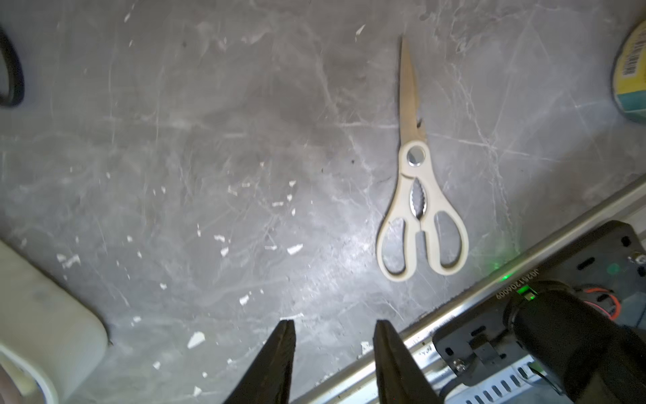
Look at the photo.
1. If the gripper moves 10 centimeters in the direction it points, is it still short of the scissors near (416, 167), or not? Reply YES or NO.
YES
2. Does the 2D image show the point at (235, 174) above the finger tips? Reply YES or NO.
YES.
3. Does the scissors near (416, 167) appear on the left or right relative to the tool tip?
Hmm, right.
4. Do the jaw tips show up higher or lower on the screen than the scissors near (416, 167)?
The jaw tips are lower in the picture.
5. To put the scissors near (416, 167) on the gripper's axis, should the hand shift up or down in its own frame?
Shift up.
